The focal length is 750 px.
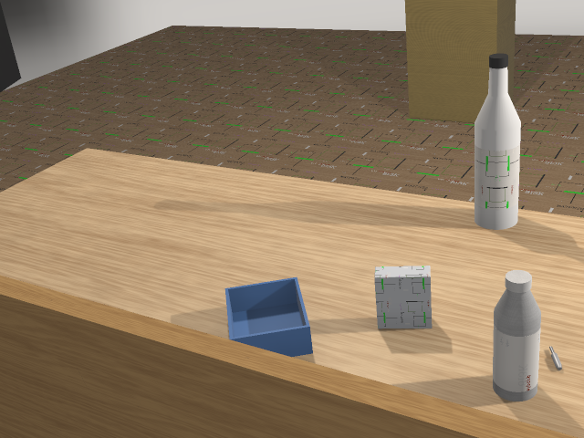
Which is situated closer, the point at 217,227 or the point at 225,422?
the point at 225,422

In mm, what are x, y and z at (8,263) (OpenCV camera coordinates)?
(-532, 83, 1406)

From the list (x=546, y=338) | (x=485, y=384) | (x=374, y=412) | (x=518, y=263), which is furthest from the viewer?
(x=518, y=263)

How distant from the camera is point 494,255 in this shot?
4.086 ft

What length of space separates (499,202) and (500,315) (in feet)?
1.458

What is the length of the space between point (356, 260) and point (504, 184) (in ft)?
0.933

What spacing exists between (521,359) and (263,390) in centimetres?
53.6

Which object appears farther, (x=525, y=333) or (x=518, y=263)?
(x=518, y=263)

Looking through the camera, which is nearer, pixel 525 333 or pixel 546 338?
pixel 525 333

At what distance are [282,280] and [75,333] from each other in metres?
0.636

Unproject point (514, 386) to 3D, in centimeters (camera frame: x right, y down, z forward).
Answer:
(27.3, 20.5, 91.8)

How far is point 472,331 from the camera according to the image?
106.5cm

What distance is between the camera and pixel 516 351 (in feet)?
2.935

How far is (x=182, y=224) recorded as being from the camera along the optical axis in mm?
1477

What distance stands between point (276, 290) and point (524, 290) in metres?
0.414

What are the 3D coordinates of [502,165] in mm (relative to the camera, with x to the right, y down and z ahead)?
(355, -90, 1265)

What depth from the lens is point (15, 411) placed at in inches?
25.18

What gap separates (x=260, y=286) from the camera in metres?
1.154

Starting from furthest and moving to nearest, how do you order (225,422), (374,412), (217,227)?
(217,227) → (225,422) → (374,412)

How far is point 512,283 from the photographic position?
0.869 m

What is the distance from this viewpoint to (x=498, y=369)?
923 millimetres

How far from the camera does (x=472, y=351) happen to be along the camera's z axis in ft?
3.361

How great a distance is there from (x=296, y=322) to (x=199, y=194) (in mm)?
551
